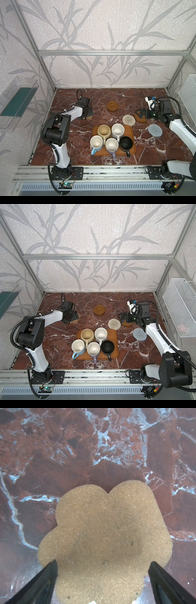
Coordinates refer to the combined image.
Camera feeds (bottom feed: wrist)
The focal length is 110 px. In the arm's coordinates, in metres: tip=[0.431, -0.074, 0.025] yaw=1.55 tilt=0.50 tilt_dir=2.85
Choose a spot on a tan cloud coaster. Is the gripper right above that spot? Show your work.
Tan cloud coaster: at (104, 530)
Going straight down, the gripper lands at: (100, 564)
Gap right in the image: about 0.003 m
Gap up in the image: about 0.029 m
Image right, in the arm's axes = (cos(yaw), sin(yaw)) = (cos(1.55), sin(1.55)) = (0.021, 1.000)
Image up, in the arm's axes = (-sin(yaw), cos(yaw)) = (-1.000, 0.021)
Move = gap right * image right + gap up * image up = 0.003 * (0.021, 1.000) + 0.029 * (-1.000, 0.021) = (-0.029, 0.004) m
Goal = tip + move = (0.431, -0.074) + (-0.029, 0.004) = (0.402, -0.070) m
Length of the move = sqrt((-0.029)^2 + 0.004^2) = 0.029 m
Lined up (within 0.02 m)? 0.029 >= 0.02, so no
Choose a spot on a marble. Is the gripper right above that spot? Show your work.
Marble: at (14, 458)
Going straight down, the gripper lands at: (100, 564)
Gap right in the image: about -0.076 m
Gap up in the image: about 0.090 m
Image right, in the arm's axes = (cos(yaw), sin(yaw)) = (cos(1.55), sin(1.55)) = (0.021, 1.000)
Image up, in the arm's axes = (-sin(yaw), cos(yaw)) = (-1.000, 0.021)
Move = gap right * image right + gap up * image up = -0.076 * (0.021, 1.000) + 0.090 * (-1.000, 0.021) = (-0.092, -0.074) m
Goal = tip + move = (0.431, -0.074) + (-0.092, -0.074) = (0.339, -0.148) m
Length of the move = sqrt((-0.092)^2 + (-0.074)^2) = 0.118 m
Lined up (within 0.02 m)? 0.118 >= 0.02, so no
